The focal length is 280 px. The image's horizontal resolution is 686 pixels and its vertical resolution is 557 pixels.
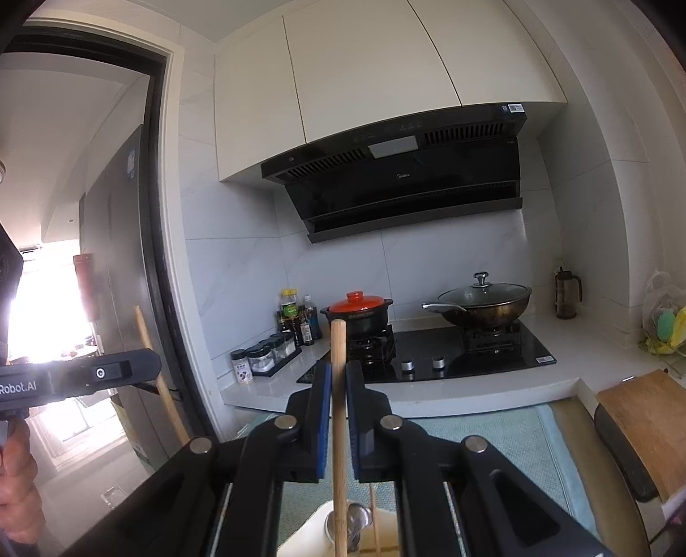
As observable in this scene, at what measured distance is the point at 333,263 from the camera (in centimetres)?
124.1

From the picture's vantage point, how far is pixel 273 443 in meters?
0.067

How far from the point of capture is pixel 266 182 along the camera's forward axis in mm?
1112

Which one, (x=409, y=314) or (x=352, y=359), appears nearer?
(x=352, y=359)

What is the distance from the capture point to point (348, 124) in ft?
2.474

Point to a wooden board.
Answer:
(650, 424)

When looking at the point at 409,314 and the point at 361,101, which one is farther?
the point at 409,314

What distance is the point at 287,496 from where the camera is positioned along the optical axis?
1.275 feet

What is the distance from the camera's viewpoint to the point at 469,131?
2.363 ft

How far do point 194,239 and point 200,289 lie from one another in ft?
0.546

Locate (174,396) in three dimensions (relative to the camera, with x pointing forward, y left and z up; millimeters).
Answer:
(818, 627, -430)

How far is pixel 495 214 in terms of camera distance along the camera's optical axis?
985mm

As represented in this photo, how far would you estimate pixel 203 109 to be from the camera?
862 mm

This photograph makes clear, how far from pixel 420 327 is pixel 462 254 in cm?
35.0

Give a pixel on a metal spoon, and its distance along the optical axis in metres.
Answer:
(354, 520), 0.233 metres

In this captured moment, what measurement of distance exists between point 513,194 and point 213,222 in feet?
3.651

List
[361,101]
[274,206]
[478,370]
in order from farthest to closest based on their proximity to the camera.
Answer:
[274,206]
[361,101]
[478,370]

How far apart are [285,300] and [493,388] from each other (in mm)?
940

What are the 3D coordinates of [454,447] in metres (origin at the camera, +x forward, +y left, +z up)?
(0.067, -0.034, -0.050)
